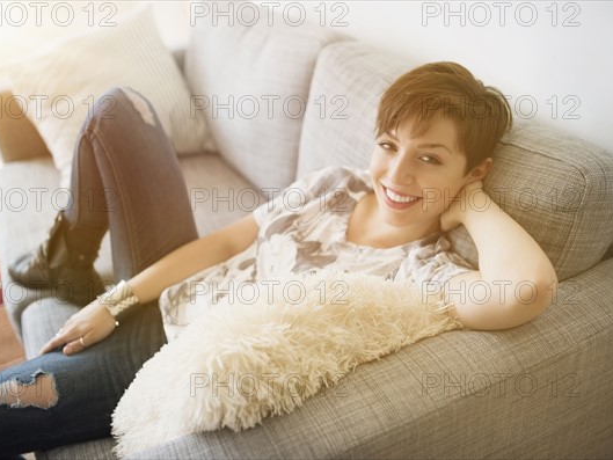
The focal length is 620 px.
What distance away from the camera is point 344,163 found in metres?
1.48

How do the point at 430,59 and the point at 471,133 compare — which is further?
the point at 430,59

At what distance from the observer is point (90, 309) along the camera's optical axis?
1242 millimetres

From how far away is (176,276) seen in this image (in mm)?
1330

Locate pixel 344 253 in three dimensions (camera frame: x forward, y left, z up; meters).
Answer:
(1.23, -0.08, -0.05)

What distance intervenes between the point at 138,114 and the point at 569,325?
37.7 inches

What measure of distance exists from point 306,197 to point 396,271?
0.30m

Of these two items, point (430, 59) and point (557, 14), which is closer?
point (557, 14)

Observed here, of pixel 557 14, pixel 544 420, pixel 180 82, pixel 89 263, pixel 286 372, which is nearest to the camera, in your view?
pixel 286 372

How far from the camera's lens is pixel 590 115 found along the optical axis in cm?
122

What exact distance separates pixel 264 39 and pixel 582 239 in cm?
112

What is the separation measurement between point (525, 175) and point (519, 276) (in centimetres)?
22

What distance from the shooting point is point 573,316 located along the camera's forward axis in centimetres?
100

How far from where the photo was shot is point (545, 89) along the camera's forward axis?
1295 millimetres

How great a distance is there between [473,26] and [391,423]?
0.97 meters

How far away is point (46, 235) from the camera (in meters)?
1.51

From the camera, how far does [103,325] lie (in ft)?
4.03

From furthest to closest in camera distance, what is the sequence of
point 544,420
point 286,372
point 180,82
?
point 180,82 → point 544,420 → point 286,372

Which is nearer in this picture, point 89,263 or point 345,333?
point 345,333

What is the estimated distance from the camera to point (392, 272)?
3.79 feet

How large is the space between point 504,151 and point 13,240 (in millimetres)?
1283

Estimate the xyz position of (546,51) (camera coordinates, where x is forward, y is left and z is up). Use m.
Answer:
(1.27, -0.49, 0.36)

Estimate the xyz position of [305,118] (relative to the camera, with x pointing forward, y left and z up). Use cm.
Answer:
(167, 0, 30)
